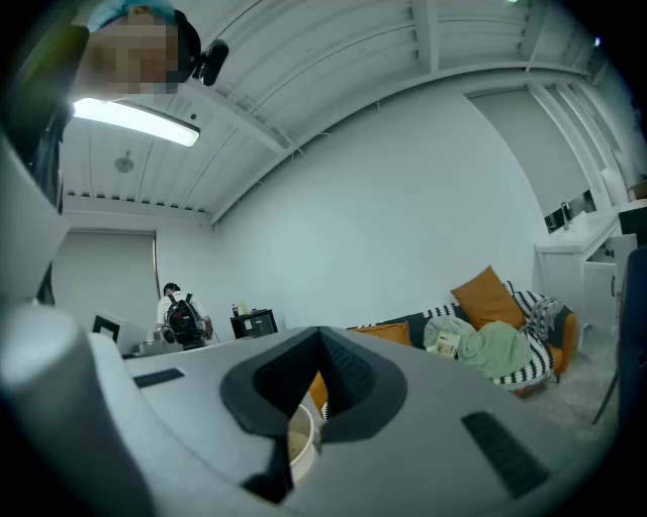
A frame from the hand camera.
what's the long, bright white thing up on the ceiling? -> it's a ceiling light that's switched on.
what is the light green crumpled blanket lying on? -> the couch
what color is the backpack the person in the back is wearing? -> mostly black
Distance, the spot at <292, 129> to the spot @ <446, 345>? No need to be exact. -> around 2.4 metres
